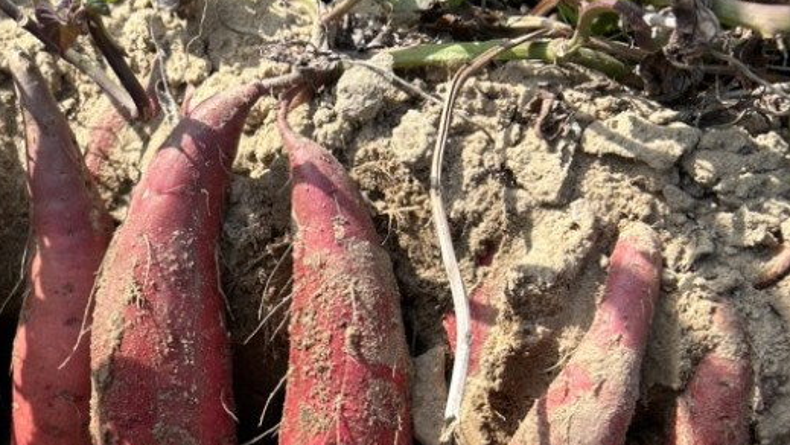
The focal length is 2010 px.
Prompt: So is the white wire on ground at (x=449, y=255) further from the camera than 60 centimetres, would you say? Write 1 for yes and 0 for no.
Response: 1

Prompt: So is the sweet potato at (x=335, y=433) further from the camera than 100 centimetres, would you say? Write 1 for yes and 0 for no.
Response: 0

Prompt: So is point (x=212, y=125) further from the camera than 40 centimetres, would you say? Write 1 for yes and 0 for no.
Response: 1

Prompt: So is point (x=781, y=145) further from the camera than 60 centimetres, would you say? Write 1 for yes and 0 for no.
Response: 1

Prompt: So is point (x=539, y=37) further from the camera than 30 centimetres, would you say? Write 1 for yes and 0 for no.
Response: 1

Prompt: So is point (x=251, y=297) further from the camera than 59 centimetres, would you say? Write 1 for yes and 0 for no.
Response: 1

